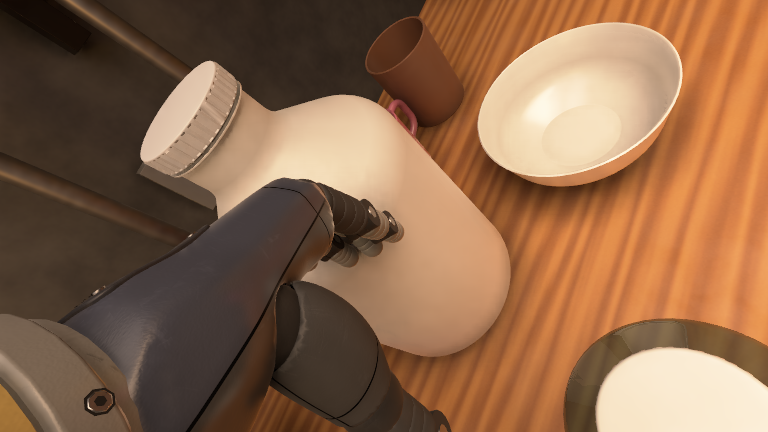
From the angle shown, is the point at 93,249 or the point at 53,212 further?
the point at 93,249

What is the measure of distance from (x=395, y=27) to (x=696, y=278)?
0.47m

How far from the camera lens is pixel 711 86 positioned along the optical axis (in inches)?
14.88

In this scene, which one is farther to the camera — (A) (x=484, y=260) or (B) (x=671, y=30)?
(B) (x=671, y=30)

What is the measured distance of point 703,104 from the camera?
375 millimetres

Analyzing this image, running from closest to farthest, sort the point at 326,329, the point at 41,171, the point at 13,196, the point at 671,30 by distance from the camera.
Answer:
the point at 326,329 < the point at 671,30 < the point at 41,171 < the point at 13,196

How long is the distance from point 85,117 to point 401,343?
112.2cm

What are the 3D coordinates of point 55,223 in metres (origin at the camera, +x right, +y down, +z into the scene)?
(-0.879, 0.020, 1.000)

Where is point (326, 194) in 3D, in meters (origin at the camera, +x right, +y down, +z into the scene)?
(-0.023, -0.009, 0.149)

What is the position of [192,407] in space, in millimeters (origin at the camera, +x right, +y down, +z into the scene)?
(-34, 34, 66)

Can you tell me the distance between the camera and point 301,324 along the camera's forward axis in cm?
9.4

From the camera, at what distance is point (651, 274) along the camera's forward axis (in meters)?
0.34

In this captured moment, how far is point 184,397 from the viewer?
0.07 m

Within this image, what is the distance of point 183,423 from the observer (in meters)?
0.06

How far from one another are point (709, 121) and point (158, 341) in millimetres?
480

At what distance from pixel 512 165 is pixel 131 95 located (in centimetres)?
112.8

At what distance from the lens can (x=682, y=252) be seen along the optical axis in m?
0.33

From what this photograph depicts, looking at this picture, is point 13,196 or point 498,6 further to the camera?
point 13,196

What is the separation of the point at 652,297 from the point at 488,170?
233mm

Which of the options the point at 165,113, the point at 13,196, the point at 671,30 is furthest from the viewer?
the point at 13,196

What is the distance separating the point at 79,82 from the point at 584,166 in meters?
1.22

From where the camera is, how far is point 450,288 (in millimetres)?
322

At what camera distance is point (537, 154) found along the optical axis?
450 mm
